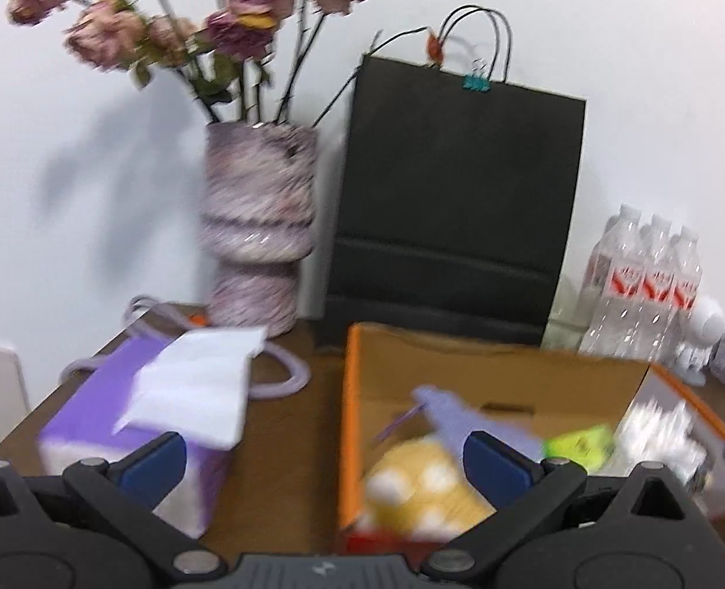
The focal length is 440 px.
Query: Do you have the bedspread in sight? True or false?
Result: false
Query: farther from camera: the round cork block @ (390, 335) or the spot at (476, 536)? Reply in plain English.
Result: I can't find the round cork block in this picture.
Query: If I drew a straight line from the spot at (60, 164) to the spot at (270, 175), how long would it be? Reply in plain English.
Result: Around 395 millimetres, point to point.
